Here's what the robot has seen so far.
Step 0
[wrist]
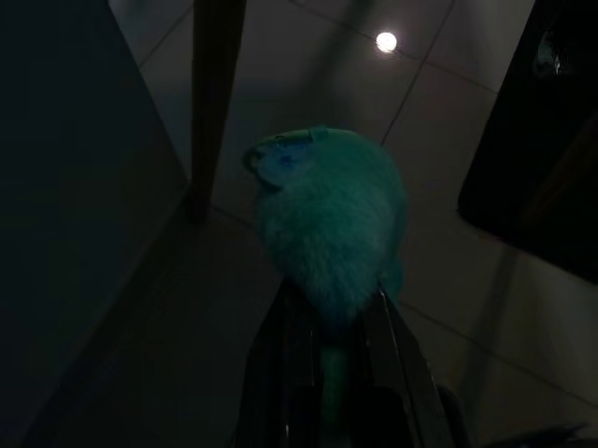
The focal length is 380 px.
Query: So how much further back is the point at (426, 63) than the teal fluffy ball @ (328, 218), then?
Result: 31.7 inches
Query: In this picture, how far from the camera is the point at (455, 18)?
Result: 36.6 inches
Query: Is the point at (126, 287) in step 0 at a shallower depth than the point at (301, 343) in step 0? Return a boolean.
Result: false
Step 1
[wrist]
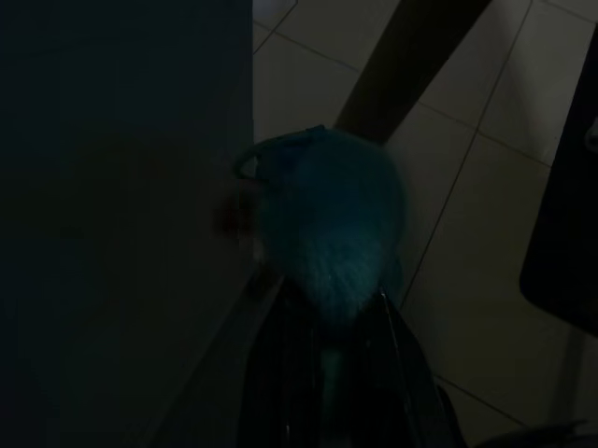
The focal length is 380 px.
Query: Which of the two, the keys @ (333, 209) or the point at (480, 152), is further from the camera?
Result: the point at (480, 152)
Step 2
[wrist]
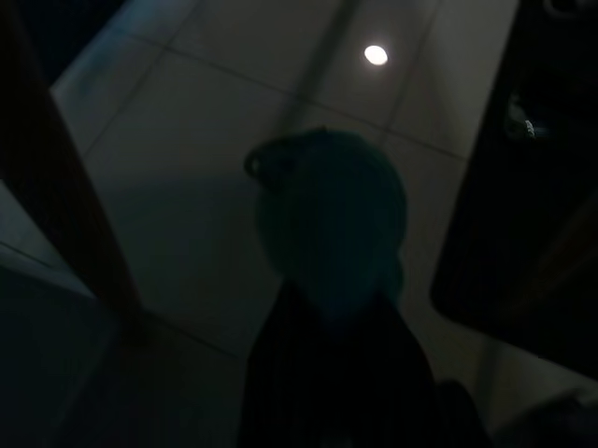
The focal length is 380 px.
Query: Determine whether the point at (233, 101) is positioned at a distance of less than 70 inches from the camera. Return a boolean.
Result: true
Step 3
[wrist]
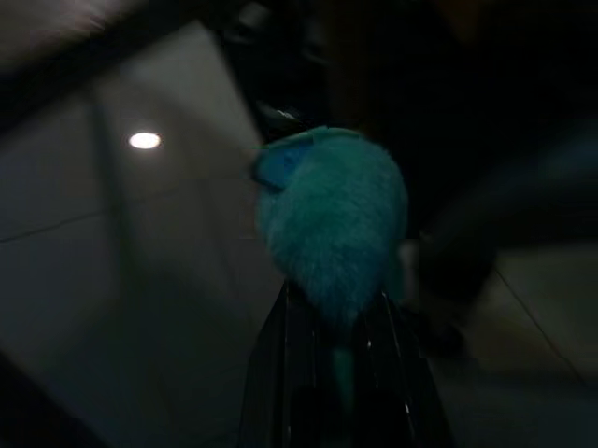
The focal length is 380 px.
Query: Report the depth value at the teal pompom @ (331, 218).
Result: 3.3 inches
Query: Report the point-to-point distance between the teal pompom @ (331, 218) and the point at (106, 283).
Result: 32.2 inches
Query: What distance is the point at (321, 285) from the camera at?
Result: 3.1 inches
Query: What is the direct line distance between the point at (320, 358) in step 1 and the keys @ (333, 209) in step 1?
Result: 1.2 inches
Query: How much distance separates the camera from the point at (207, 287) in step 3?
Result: 31.1 inches
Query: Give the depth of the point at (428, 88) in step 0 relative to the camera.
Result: 34.0 inches
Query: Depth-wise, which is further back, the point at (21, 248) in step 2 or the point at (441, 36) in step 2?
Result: the point at (441, 36) in step 2
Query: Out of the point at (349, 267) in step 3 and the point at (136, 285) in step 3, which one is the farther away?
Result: the point at (136, 285) in step 3
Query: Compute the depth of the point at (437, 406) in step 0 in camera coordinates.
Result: 2.6 inches
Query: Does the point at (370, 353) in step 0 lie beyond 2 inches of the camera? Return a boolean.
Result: true
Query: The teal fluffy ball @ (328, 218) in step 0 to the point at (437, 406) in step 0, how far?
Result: 1.6 inches
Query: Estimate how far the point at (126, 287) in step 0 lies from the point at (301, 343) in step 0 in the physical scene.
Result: 26.9 inches
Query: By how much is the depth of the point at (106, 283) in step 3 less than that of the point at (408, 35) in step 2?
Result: 5.0 inches
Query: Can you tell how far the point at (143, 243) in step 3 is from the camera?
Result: 32.2 inches
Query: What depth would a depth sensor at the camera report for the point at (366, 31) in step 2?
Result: 35.7 inches
